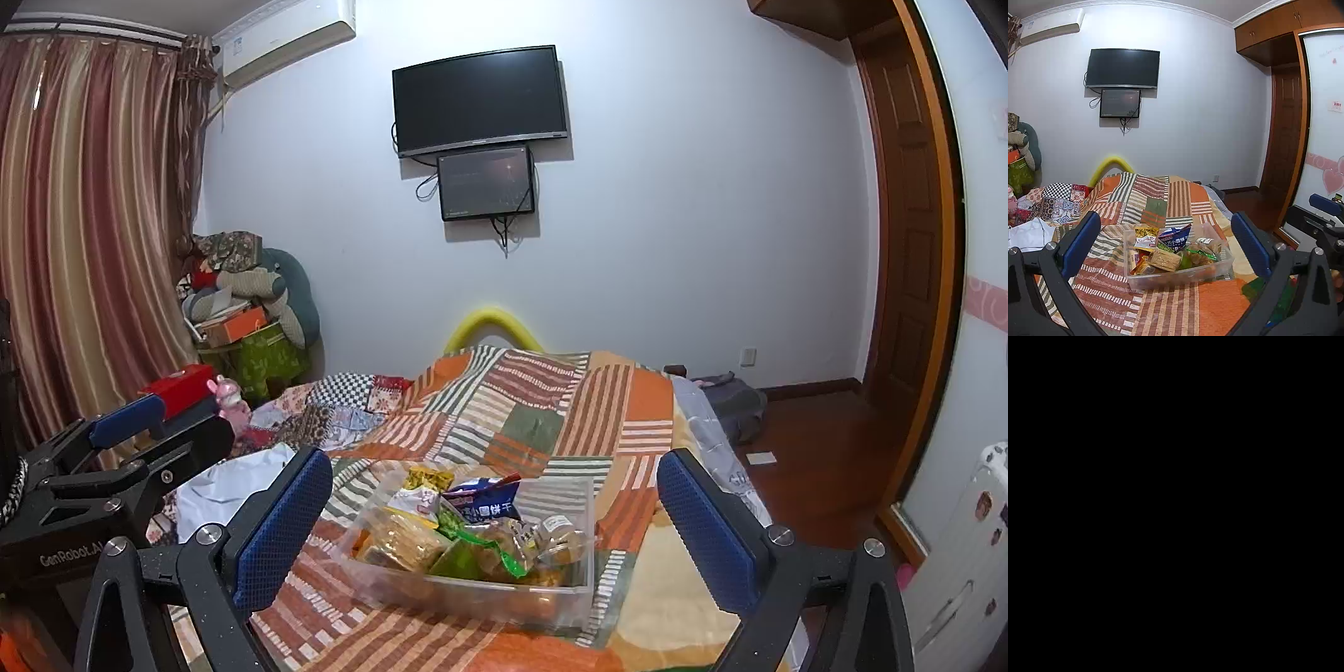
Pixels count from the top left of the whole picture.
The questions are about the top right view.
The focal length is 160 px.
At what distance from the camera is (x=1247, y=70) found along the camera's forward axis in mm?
1740

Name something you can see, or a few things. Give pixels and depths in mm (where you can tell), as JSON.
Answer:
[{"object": "blue snack bag", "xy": [1175, 237], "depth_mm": 378}, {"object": "clear plastic bin", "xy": [1166, 280]}, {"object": "yellow foam arch", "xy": [1111, 159], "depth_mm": 1529}, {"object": "wall-mounted TV", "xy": [1123, 68], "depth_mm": 1255}, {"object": "patchwork bedspread", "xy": [1156, 196], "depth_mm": 803}, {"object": "wrapped biscuit block", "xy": [1165, 260], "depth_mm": 275}]

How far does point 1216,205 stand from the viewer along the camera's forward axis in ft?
2.674

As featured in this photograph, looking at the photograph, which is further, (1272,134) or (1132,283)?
(1272,134)

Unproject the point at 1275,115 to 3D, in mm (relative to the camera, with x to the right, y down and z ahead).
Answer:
(1451, -747, 1895)

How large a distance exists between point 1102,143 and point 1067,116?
48.7 centimetres

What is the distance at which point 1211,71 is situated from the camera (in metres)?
1.597

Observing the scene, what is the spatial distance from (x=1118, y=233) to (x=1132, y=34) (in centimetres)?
181.4

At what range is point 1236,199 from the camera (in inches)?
81.25

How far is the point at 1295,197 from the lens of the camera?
3.669 feet

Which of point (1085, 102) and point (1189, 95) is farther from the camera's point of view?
point (1189, 95)

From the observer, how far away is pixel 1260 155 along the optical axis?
2.222 metres

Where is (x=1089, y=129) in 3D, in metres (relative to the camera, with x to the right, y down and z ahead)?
(-0.862, -0.384, 1.392)

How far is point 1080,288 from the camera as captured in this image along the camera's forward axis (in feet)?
0.797

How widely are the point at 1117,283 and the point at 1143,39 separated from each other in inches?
75.86

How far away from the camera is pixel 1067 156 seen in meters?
1.380

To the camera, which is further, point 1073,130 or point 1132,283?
point 1073,130

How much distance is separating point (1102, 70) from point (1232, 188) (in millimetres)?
2228
